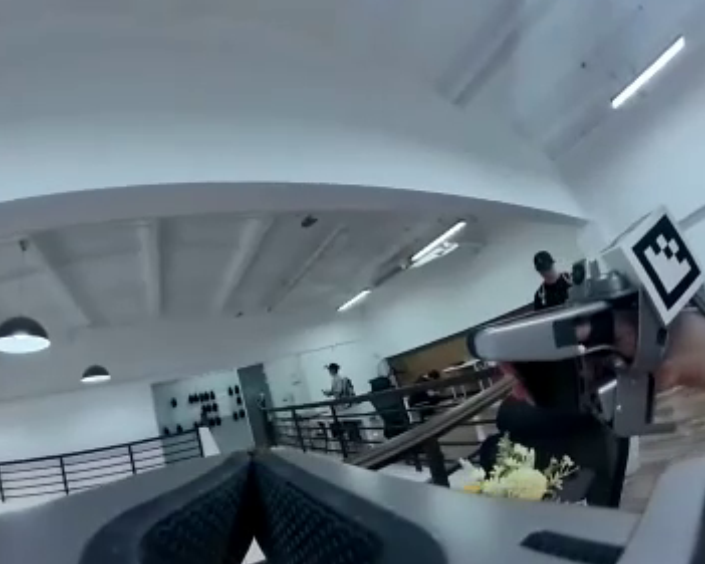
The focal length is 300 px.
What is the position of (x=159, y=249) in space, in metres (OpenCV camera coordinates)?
(-2.767, -0.535, 3.821)

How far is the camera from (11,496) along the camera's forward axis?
8.109 ft

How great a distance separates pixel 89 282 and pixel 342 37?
182.18 inches

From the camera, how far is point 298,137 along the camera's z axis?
5.170ft

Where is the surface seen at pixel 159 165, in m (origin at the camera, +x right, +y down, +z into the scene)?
(-0.758, -0.512, 1.045)

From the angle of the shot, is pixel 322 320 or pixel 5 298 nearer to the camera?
pixel 5 298

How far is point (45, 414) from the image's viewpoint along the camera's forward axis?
3578 millimetres

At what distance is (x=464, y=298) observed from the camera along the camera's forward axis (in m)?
6.57

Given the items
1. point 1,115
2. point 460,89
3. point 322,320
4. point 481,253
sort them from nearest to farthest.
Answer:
point 1,115
point 460,89
point 481,253
point 322,320

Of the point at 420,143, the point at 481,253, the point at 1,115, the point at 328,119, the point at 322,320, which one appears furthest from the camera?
the point at 322,320

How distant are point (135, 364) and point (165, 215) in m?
5.72

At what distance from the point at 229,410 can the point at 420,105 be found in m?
6.96

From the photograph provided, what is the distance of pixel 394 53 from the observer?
2631mm

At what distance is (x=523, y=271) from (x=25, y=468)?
1041.3cm

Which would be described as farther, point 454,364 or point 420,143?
point 454,364

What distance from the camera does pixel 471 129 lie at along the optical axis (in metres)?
3.08

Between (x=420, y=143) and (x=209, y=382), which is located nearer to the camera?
(x=420, y=143)

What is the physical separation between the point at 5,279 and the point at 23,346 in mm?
2019

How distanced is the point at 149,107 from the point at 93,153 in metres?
0.42

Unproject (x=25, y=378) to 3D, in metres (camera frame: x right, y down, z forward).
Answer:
(-6.181, 1.856, 3.403)

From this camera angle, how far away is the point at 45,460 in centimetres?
324.0

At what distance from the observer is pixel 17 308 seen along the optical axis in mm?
2781

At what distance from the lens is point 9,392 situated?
308.7cm
